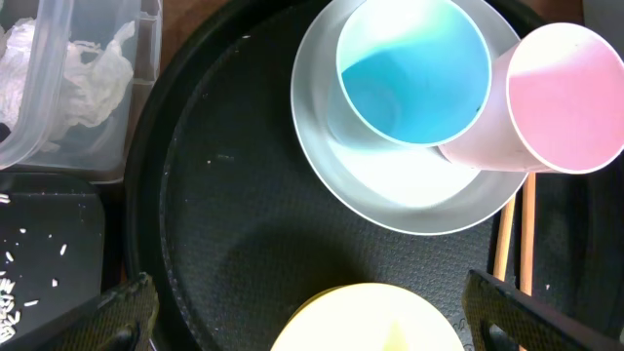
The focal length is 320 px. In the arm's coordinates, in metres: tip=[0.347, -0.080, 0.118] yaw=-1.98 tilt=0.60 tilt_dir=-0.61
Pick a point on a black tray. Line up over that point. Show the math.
Black tray: at (246, 239)
Where the gripper would land: (286, 248)
Gap right in the image ≈ -0.027 m
Gap up in the image ≈ 0.007 m
Image right, in the arm's axes = (cos(yaw), sin(yaw)) = (cos(-1.98), sin(-1.98)) = (-0.398, -0.917)
Image up, in the arm's axes = (-sin(yaw), cos(yaw)) = (0.917, -0.398)
Move = gap right × image right + gap up × image up = -0.027 × (-0.398, -0.917) + 0.007 × (0.917, -0.398) = (0.017, 0.022) m
New position = tip + move = (0.347, -0.080) + (0.017, 0.022) = (0.364, -0.058) m
Length of the move = √(0.017² + 0.022²) = 0.028 m
Lined up already (within 0.02 m)? 0.028 ≥ 0.02, so no
